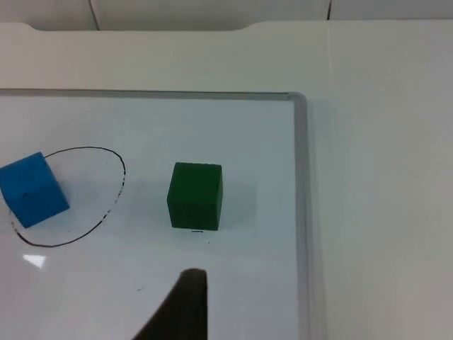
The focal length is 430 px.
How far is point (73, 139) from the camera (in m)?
0.55
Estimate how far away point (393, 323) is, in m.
0.38
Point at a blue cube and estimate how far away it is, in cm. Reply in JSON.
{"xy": [31, 189], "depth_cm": 43.0}
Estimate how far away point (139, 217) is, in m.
0.46
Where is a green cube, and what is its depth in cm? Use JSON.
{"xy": [196, 196], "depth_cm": 41.2}
